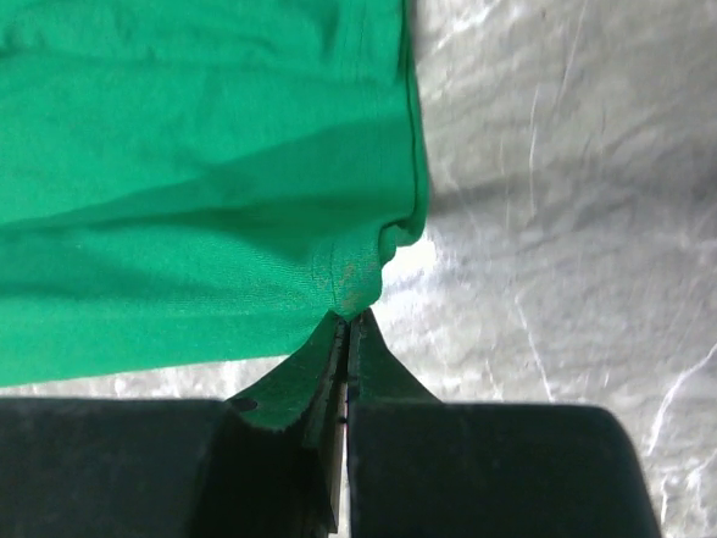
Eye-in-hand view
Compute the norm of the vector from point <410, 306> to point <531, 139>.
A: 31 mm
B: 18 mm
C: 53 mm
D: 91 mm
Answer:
D
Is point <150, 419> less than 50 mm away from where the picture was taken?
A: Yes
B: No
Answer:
A
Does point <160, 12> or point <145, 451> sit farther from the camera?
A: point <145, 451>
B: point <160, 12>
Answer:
B
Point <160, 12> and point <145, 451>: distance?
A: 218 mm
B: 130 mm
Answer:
A
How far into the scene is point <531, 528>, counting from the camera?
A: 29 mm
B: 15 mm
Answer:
A
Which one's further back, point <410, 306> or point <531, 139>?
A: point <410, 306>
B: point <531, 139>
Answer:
A
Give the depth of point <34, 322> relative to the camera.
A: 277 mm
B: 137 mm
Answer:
A
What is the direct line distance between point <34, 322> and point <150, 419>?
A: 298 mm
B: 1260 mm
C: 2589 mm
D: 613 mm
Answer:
A
